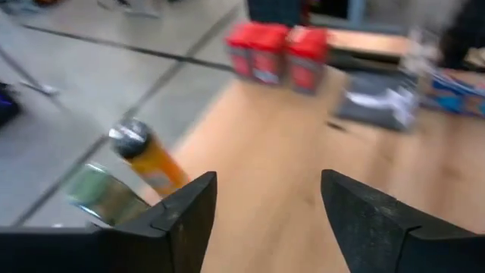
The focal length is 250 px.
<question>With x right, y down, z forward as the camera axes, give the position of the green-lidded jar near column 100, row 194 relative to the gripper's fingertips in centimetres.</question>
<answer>-15.2, 3.6, 13.1</answer>
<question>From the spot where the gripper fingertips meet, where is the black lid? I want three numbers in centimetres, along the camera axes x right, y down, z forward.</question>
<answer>-13.3, -2.2, 15.6</answer>
